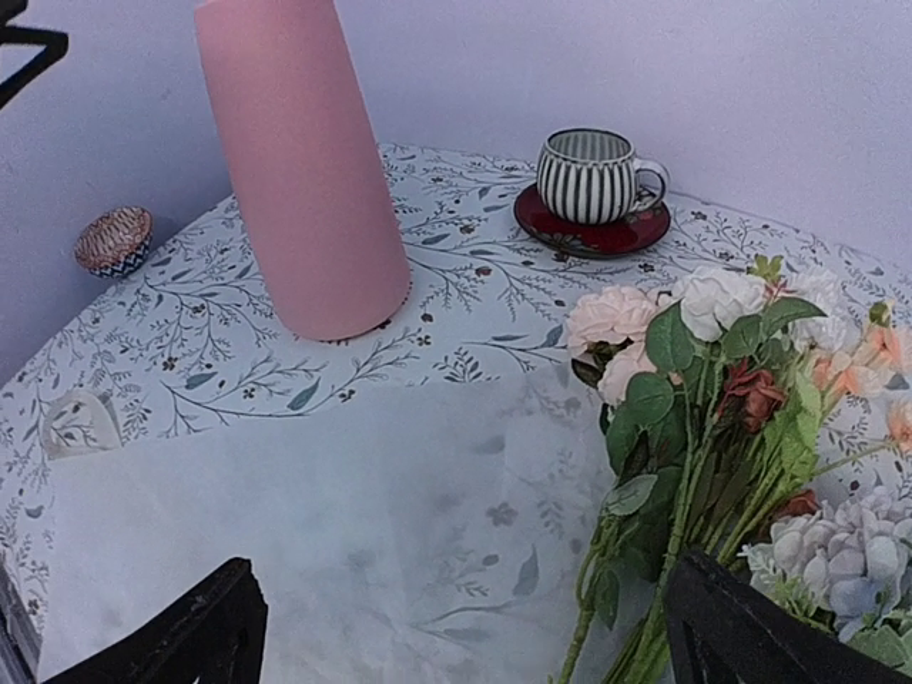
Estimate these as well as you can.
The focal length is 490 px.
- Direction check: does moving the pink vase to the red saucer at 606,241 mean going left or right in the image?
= right
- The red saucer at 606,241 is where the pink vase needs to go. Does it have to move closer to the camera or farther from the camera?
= farther
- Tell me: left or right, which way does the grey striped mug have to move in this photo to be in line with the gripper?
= left
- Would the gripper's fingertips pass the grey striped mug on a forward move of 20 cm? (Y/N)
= N.
